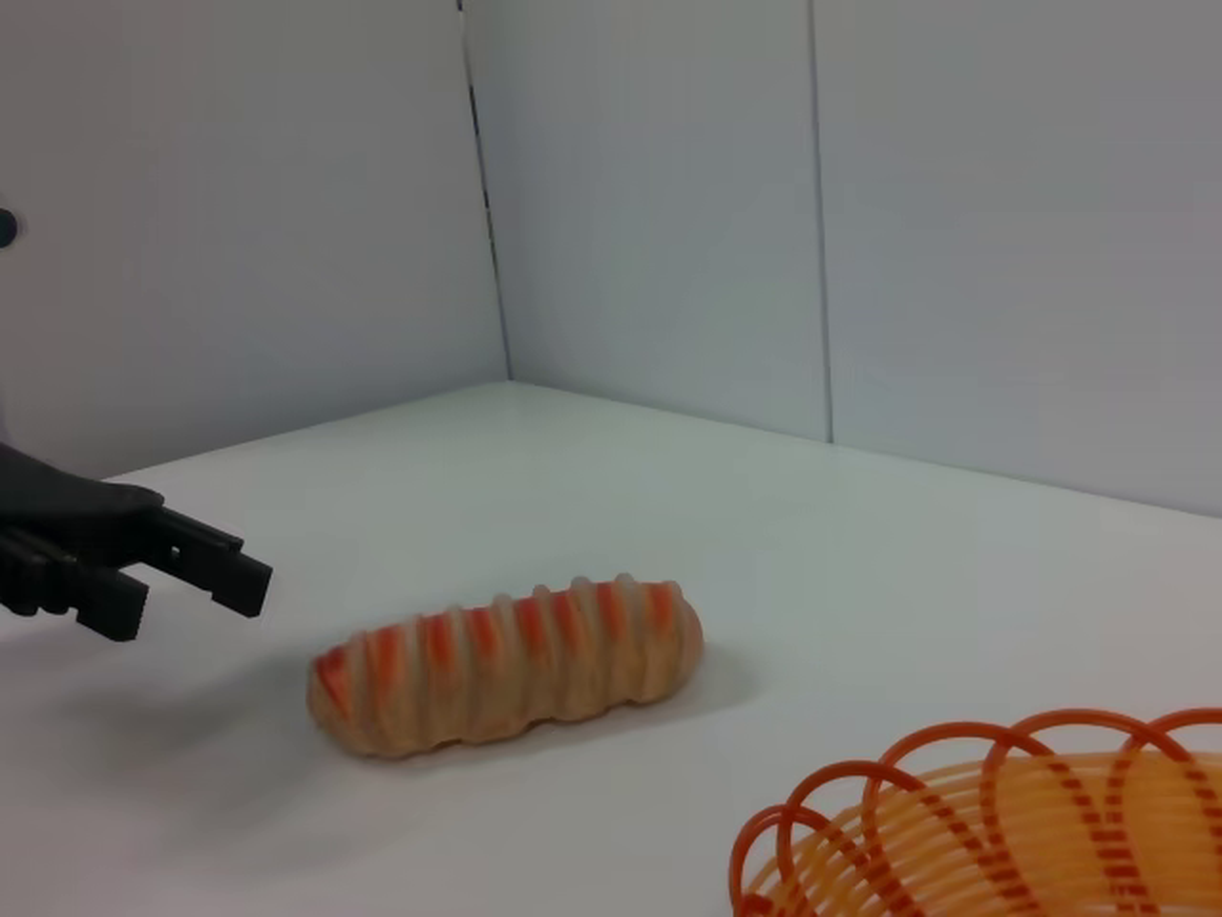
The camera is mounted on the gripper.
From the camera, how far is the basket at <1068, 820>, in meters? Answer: 0.290
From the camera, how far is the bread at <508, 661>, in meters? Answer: 0.416
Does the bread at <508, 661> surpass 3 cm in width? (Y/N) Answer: Y.
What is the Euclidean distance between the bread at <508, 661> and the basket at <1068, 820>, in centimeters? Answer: 19.8
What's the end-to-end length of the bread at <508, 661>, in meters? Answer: 0.147
